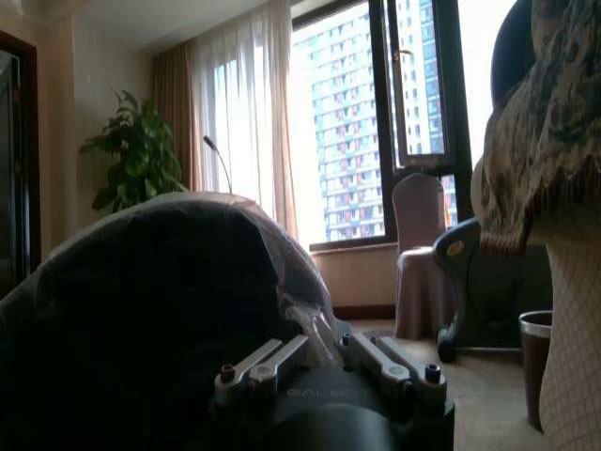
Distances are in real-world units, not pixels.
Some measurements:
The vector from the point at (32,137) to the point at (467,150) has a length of 3.71 meters.
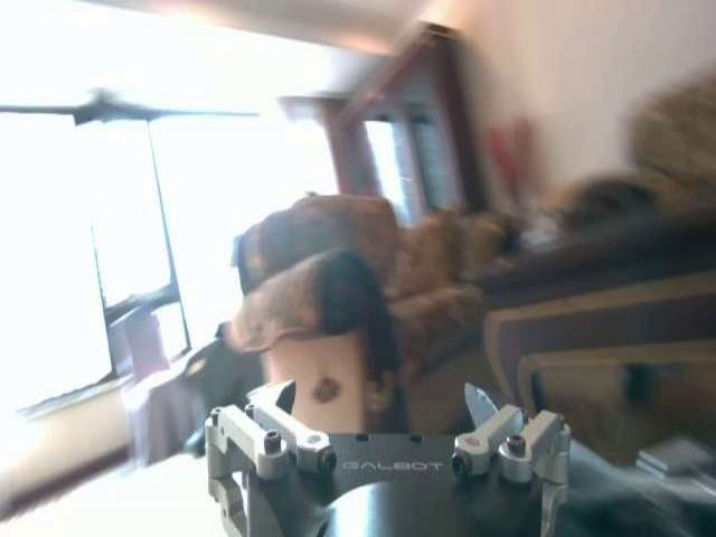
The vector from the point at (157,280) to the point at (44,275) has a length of 0.77 meters.
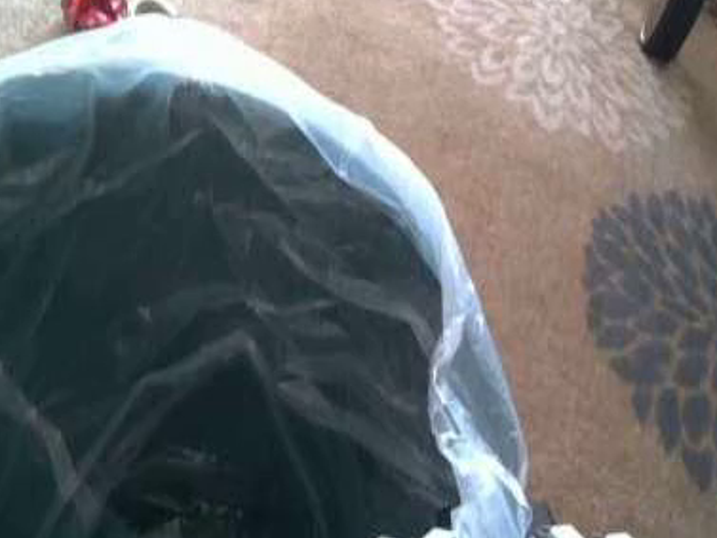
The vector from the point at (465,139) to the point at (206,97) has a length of 0.53 meters.
